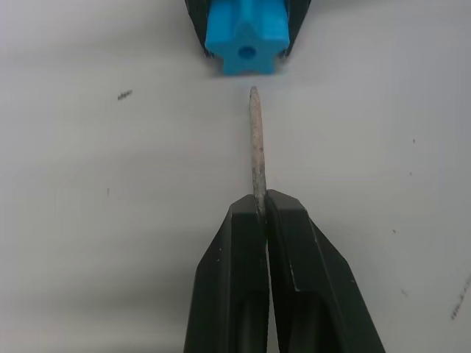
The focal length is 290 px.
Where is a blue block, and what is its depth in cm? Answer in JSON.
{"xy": [247, 33], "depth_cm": 10.7}
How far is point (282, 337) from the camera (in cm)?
6.6
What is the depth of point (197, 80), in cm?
13.1
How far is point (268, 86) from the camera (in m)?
0.126
